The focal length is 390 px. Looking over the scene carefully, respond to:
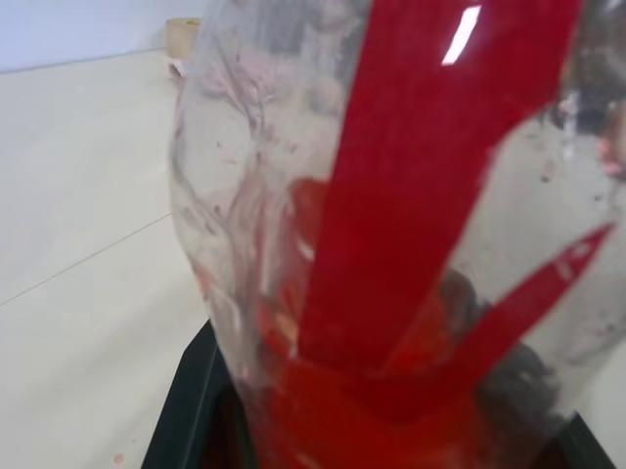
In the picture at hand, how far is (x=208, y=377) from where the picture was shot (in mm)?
65

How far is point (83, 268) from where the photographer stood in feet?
0.76

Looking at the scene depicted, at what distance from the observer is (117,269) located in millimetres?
232

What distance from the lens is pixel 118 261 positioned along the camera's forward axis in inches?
9.34

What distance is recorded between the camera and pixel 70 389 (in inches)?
6.79

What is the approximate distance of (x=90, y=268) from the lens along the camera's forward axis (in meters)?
0.23

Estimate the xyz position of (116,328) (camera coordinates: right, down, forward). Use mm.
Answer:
(-102, 49, 200)

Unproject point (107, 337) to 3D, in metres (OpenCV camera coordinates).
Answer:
(-0.105, 0.052, 0.195)

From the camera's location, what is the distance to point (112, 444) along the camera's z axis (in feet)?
0.51

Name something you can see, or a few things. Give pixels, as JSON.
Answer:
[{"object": "red drink", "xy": [411, 196]}]

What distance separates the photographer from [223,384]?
6.4cm
